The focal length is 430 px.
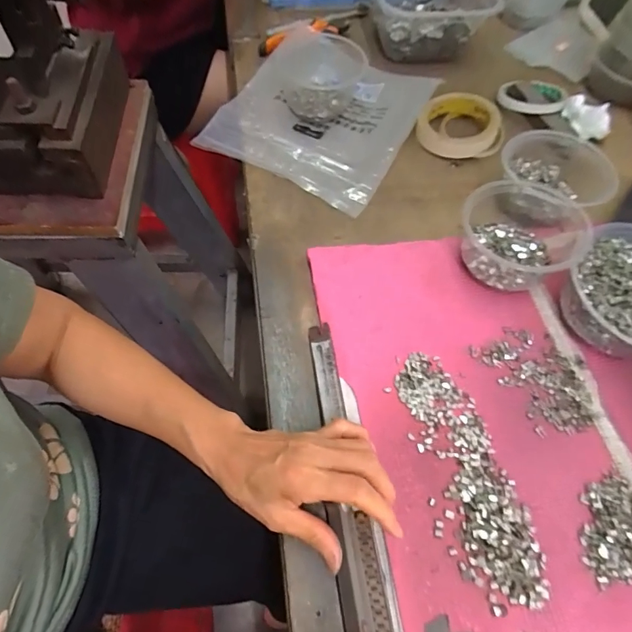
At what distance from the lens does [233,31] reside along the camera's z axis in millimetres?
665

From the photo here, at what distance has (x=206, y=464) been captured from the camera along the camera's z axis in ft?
1.081

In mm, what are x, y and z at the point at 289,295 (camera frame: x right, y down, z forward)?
(-29, -21, 443)

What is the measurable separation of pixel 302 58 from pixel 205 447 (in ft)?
1.747

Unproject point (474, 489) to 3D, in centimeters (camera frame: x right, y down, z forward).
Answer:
(12.6, 14.0, 34.8)

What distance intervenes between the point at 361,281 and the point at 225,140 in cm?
27.2

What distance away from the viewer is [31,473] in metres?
0.262

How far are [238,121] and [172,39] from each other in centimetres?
45.2

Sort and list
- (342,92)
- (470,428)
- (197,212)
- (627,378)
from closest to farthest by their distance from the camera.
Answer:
(470,428)
(627,378)
(342,92)
(197,212)

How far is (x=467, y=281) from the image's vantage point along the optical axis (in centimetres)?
45.9

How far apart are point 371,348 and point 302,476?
0.500 feet

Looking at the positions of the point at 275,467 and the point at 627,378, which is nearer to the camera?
the point at 275,467

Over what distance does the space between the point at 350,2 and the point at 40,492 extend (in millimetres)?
801

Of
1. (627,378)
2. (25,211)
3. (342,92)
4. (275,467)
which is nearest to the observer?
(275,467)

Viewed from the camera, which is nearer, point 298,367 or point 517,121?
point 298,367

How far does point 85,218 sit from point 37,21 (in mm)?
205

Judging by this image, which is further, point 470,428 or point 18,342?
point 470,428

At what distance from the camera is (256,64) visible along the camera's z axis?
63.3cm

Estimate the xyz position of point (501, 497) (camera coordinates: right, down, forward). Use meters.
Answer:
(0.147, 0.145, 0.348)

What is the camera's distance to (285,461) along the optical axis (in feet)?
0.996

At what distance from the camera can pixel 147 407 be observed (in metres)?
0.340

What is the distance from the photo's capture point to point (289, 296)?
1.451ft

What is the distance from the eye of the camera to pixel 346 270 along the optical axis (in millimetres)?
447
